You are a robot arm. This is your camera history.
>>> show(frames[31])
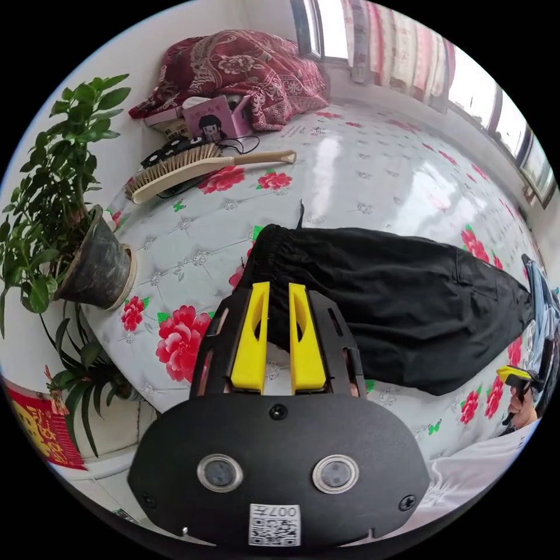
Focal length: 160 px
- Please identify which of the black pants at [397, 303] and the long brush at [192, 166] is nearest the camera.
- The black pants.
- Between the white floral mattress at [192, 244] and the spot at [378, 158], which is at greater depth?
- The spot at [378, 158].
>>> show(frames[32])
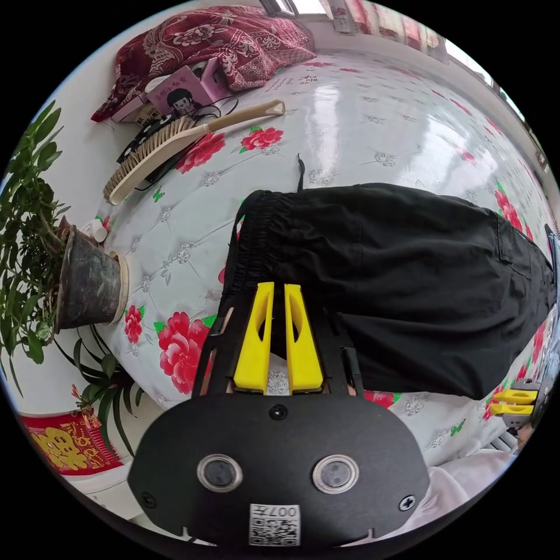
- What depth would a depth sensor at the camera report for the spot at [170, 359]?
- 218mm.
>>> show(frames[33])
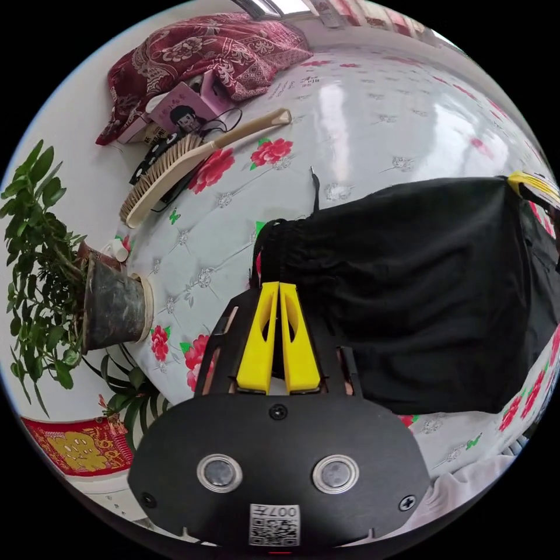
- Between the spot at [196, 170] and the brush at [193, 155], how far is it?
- 68mm.
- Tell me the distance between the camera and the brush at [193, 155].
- 261mm.
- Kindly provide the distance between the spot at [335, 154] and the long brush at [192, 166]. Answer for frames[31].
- 419mm.
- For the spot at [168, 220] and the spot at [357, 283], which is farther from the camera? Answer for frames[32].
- The spot at [168, 220].
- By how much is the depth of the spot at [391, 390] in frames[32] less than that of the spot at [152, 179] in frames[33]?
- 137mm.
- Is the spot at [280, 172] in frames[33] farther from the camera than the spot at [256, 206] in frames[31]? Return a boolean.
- False
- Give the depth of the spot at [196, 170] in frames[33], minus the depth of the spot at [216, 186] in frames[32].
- 82mm.
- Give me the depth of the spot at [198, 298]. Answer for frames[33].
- 257mm.
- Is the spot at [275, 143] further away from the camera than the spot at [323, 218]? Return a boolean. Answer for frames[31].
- True
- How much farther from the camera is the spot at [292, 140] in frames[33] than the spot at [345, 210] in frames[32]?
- 57mm.
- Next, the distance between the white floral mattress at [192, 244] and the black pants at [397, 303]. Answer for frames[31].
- 396mm.
